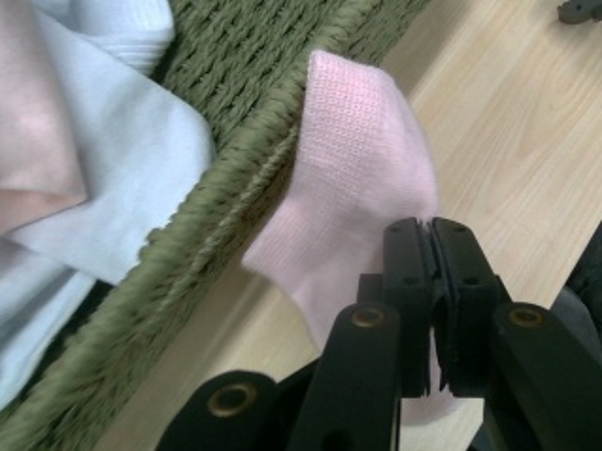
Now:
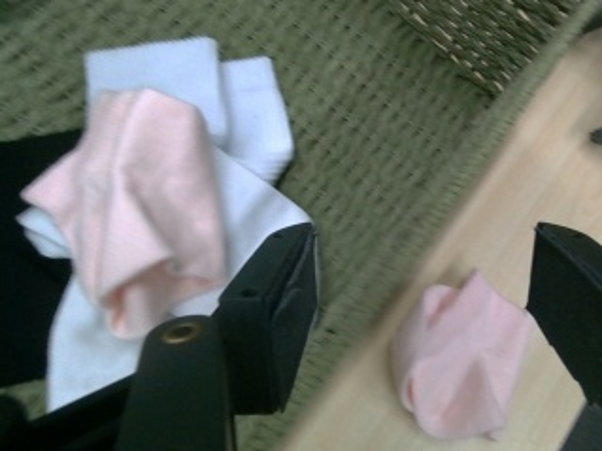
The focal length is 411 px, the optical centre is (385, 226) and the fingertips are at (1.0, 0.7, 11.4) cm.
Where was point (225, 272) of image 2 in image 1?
[82, 187]
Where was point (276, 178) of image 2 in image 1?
[151, 65]
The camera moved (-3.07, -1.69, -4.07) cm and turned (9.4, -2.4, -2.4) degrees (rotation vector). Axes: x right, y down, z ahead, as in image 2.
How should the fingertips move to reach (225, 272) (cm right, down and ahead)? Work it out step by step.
In image 1: (82, 187)
Lens distortion: small
Corrected for the turn = (82, 187) rotated by (-9.4, 2.4, 2.4) degrees = (109, 243)
Shift in x = 109 - 225 = -116 px
Pixels from centre = 109 - 385 = -276 px
Depth = (focal length * move right - pixels from centre * move ahead) / shift = (411 * (-3.07) - (-276) * (-4.07)) / (-116) = (-1261.77 - 1123.32) / (-116) = -2385.09 / (-116) = 20.6 cm
Right of the camera = (x - centre x) * depth / focal length = (225 - 385) * 20.6 / 411 = -8.0 cm
Down from the camera = (y - centre y) * depth / focal length = (272 - 226) * 20.6 / 411 = 2.3 cm
Offset = (right, down, depth) - fingertips = (-8.0, 2.3, 20.6) - (1.0, 0.7, 11.4) = (-9.0, 1.6, 9.2) cm
Between the fingers? no
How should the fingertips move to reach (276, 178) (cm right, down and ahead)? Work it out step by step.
In image 1: (151, 65)
Lens distortion: small
Corrected for the turn = (151, 65) rotated by (-9.4, 2.4, 2.4) degrees = (189, 133)
Shift in x = 189 - 276 = -87 px
Pixels from centre = 189 - 385 = -196 px
Depth = (focal length * move right - pixels from centre * move ahead) / shift = (411 * (-3.07) - (-196) * (-4.07)) / (-87) = (-1261.77 - 797.72) / (-87) = -2059.49 / (-87) = 23.7 cm
Right of the camera = (x - centre x) * depth / focal length = (276 - 385) * 23.7 / 411 = -6.3 cm
Down from the camera = (y - centre y) * depth / focal length = (178 - 226) * 23.7 / 411 = -2.8 cm
Offset = (right, down, depth) - fingertips = (-6.3, -2.8, 23.7) - (1.0, 0.7, 11.4) = (-7.3, -3.5, 12.3) cm
Between the fingers? no
